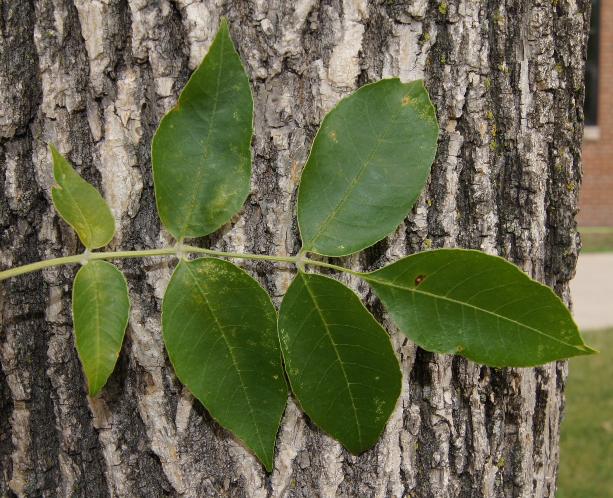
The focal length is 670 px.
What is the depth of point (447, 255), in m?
0.31
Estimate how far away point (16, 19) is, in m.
0.33
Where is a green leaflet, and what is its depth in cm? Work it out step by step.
Pixel: (477, 308)
Opposite edges: (363, 274), (595, 352)
Size in the image = sqrt((595 - 363)^2 + (352 - 274)^2) = 245 px
Physical size ≈ 11.3 cm
Depth = focal length * physical size / size in the image = 670 * 11.3 / 245 = 30.9 cm
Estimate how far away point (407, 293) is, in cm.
31.6
